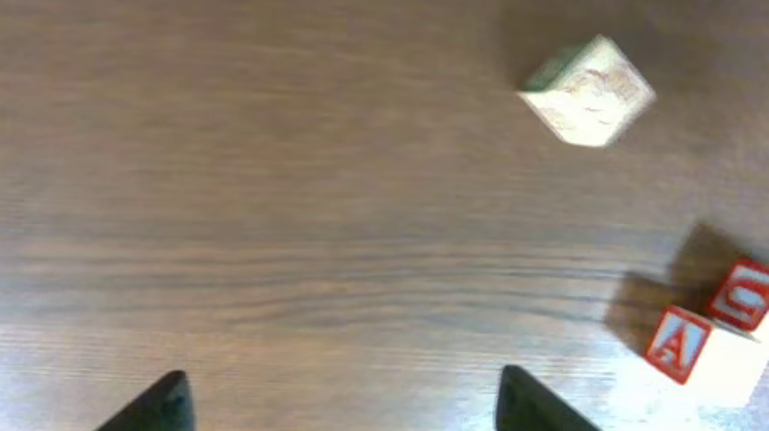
Question: If the red-faced cube near x=764, y=303 should be pushed toward the block near x=589, y=93, do the fingers go on its left or right side in the camera image?
Answer: Right

Question: Someone meant to say 'the right one' of the block near x=589, y=93 and the red-faced cube near x=764, y=303, as the camera sees them, but said 'the left one' by mistake. Which did they intend, the red-faced cube near x=764, y=303 or the block near x=589, y=93?
Answer: The red-faced cube

